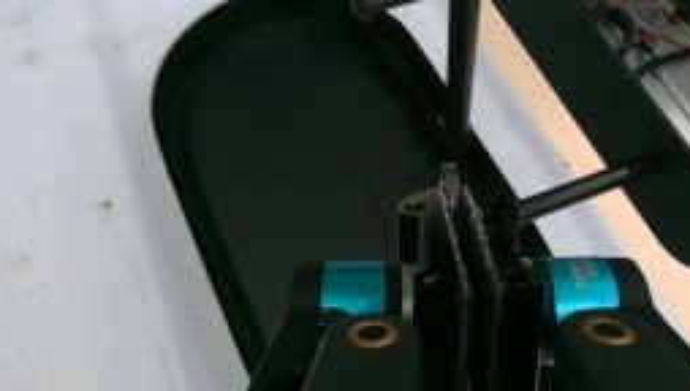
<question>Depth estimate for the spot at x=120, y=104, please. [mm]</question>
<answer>About 371 mm.</answer>
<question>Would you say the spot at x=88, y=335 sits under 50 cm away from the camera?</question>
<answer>Yes.</answer>
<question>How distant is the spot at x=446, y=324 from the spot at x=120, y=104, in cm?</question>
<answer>About 33.3 cm.</answer>
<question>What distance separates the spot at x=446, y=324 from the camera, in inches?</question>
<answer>About 3.2 in.</answer>
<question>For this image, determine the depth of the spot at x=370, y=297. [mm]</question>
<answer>About 87 mm.</answer>
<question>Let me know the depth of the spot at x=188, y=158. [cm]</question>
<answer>About 34.6 cm.</answer>
